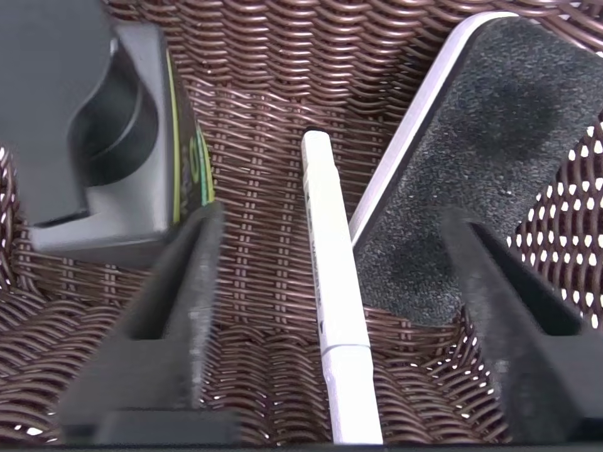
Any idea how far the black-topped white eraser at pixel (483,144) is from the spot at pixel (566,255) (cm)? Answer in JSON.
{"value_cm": 6.4}

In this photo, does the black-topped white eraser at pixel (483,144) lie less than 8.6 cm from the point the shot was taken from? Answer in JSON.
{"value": false}

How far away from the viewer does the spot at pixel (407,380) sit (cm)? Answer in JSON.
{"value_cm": 19.3}

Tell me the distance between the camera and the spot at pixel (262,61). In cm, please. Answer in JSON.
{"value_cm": 20.4}

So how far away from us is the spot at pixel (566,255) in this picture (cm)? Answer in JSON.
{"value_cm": 17.3}

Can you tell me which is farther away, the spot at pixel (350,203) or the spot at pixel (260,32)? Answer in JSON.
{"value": "spot at pixel (350,203)"}

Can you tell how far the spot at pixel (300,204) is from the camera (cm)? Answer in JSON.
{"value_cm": 22.2}

